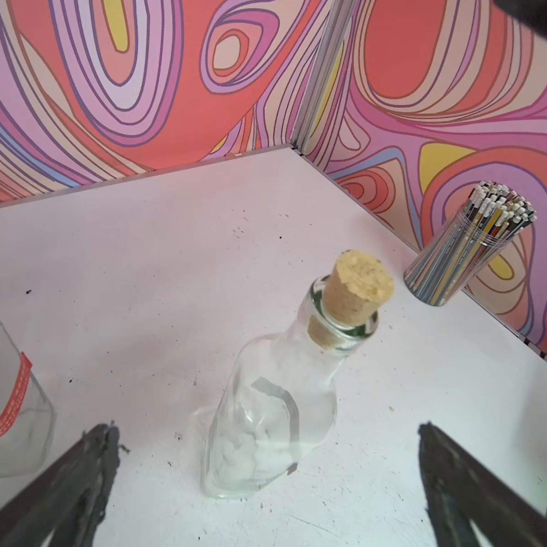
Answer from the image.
Pointing the fingers straight at the cork stopper near (358, 289) calls for a shift of 0.033 metres right and 0.035 metres up.
Lining my fingers up with the corked bottle near (273, 422) takes a sideways move of 0.007 metres right.
The forward offset of the corked bottle near (273, 422) from the gripper's fingertips along the gripper's pointing direction is 0.052 metres.
